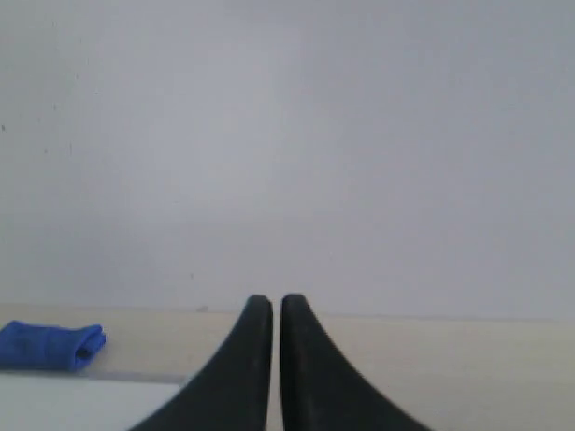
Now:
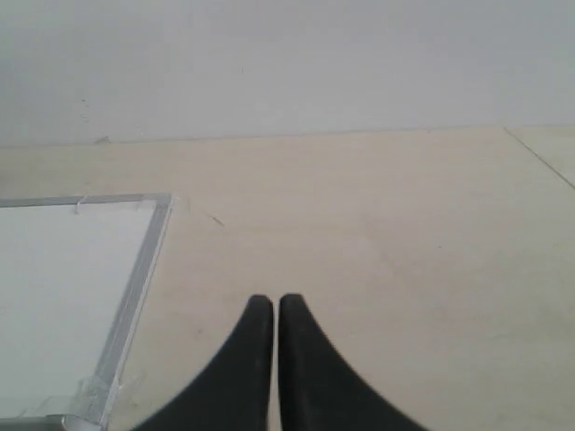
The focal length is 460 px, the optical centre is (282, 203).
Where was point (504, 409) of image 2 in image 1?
out of view
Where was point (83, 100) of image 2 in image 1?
[192, 279]
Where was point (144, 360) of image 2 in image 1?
out of view
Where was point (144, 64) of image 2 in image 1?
[246, 253]
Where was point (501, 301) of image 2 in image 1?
out of view
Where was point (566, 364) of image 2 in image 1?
out of view
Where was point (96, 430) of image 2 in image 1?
out of view
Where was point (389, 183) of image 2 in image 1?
[475, 390]
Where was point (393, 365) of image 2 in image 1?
out of view
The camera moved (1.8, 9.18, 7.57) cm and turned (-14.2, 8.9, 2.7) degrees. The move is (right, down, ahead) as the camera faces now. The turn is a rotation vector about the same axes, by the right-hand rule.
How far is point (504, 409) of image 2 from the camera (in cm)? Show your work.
In image 1: out of view, so can't triangulate
Depth: about 29.8 cm
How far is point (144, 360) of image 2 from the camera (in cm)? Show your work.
In image 1: out of view, so can't triangulate
Depth: about 34.0 cm
